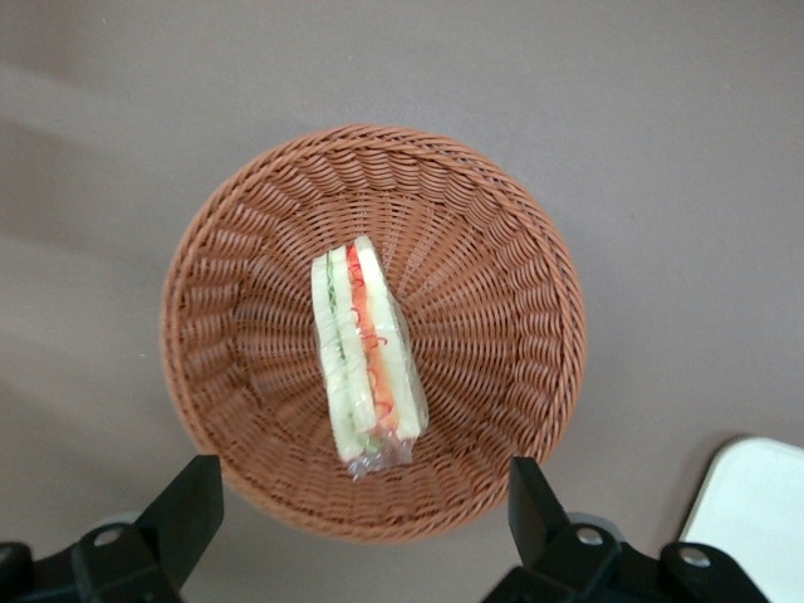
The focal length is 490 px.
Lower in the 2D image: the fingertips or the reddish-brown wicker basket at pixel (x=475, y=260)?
the fingertips
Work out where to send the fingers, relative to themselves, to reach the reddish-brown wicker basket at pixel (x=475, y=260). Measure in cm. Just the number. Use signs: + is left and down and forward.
[-6.6, -5.3, 21.2]
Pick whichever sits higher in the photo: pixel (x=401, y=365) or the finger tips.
pixel (x=401, y=365)
